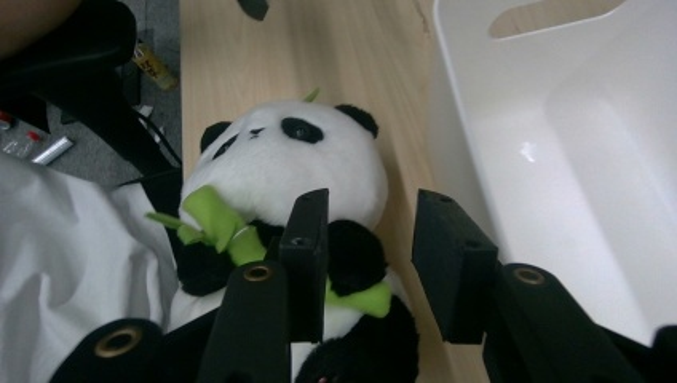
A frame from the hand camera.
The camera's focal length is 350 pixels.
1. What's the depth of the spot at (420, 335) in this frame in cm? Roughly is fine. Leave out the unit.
25
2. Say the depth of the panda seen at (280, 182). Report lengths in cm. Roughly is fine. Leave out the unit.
19
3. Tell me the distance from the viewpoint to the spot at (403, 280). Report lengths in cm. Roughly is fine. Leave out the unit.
27
